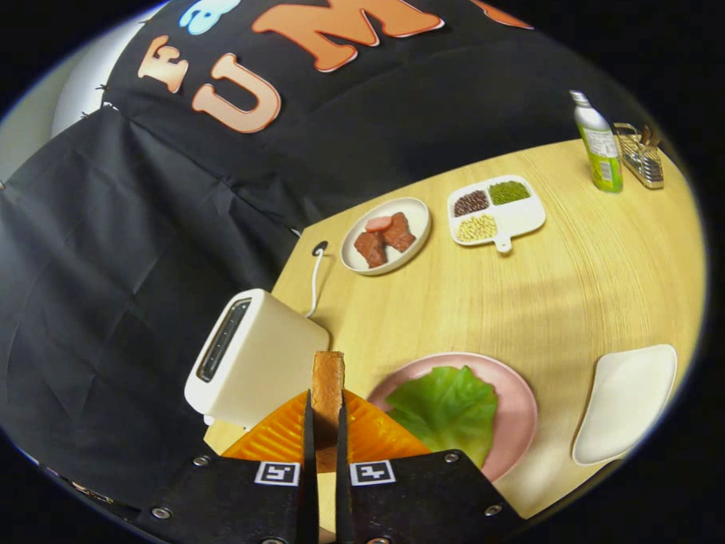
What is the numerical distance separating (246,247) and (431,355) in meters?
0.94

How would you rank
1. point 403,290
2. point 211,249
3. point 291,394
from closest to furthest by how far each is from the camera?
point 291,394 < point 403,290 < point 211,249

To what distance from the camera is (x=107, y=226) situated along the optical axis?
1.931 ft

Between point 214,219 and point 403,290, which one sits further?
point 214,219

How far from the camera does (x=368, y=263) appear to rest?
0.48 metres

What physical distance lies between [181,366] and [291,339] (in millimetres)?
694

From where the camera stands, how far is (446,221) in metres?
0.45

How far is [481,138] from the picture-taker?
51.8 cm

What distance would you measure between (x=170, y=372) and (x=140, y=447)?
1.331ft

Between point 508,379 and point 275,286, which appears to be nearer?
point 508,379

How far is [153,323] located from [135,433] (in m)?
0.50

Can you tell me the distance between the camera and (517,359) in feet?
0.78

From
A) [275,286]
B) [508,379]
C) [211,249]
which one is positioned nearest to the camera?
[508,379]

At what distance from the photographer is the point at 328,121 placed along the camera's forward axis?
2.013 ft

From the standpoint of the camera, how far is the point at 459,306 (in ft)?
1.09

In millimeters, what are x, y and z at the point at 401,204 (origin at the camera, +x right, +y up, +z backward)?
(86, 165, -546)

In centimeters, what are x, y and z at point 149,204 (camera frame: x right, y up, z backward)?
(-79.0, 31.8, -72.1)

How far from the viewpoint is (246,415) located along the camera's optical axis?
0.860 ft

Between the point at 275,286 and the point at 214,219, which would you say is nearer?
the point at 275,286

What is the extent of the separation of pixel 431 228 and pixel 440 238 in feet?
0.13

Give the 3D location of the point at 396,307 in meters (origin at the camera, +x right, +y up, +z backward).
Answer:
(0.053, -0.061, -0.398)

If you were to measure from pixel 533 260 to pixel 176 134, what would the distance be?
123.5 centimetres

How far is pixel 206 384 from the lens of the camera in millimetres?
247
